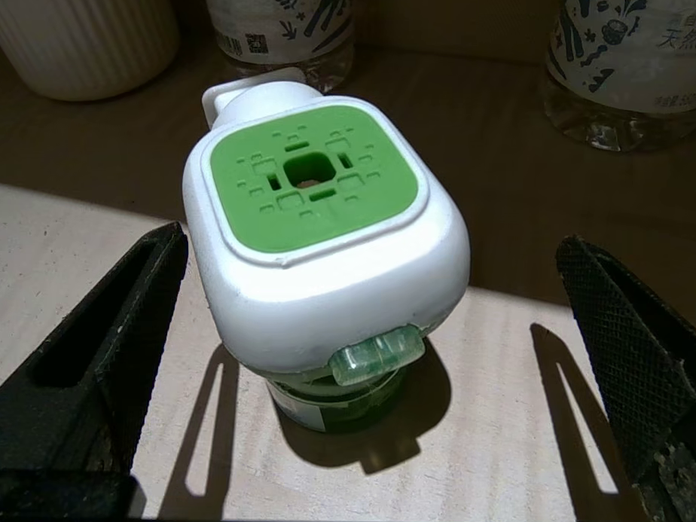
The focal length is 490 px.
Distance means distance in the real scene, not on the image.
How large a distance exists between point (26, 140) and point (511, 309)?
23.8 centimetres

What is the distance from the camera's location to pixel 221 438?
0.141 metres

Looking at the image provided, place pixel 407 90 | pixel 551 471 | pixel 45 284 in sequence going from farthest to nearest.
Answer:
1. pixel 407 90
2. pixel 45 284
3. pixel 551 471

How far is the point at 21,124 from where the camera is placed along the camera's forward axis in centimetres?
24.3

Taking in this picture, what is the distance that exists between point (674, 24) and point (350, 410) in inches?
6.26

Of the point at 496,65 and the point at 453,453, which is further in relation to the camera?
the point at 496,65

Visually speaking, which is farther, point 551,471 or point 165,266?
point 551,471

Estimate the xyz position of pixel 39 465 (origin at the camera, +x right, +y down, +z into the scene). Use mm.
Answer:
(-39, 25, 59)

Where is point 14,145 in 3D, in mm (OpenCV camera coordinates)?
(-164, -57, 233)

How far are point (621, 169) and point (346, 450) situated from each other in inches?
6.12

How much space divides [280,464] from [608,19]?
0.179m

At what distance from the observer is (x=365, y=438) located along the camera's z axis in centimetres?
13.9

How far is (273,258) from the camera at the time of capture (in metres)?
0.078

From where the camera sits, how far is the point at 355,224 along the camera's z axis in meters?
0.082

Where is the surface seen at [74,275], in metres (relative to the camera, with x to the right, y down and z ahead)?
(-0.104, 0.005, 0.180)

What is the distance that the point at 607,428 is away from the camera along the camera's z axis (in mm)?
137

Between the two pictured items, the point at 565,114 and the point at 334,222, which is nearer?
the point at 334,222

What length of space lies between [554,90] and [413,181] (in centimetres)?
15.1

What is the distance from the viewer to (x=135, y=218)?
0.646 ft

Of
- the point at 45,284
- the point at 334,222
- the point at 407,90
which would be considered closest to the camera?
the point at 334,222

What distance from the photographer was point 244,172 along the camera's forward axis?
3.56 inches

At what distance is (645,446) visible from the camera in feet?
0.276

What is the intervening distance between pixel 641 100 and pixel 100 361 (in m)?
0.196
